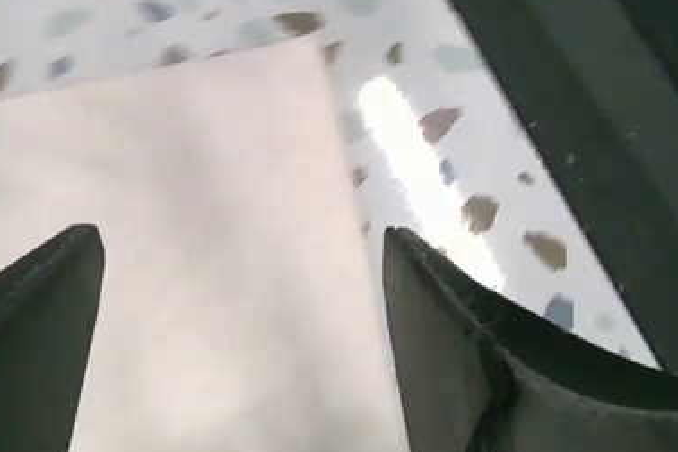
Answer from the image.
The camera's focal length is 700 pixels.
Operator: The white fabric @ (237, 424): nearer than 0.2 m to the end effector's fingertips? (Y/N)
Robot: Y.
